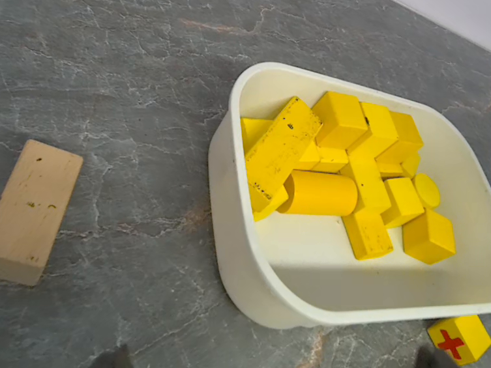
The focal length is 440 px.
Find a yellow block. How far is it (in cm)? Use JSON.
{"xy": [429, 233], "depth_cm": 35.7}
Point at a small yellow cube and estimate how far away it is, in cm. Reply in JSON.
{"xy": [338, 108], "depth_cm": 32.8}
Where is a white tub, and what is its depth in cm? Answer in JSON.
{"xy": [355, 287], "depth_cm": 32.7}
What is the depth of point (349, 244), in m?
0.346
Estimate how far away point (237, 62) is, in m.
0.391
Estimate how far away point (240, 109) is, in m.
0.305
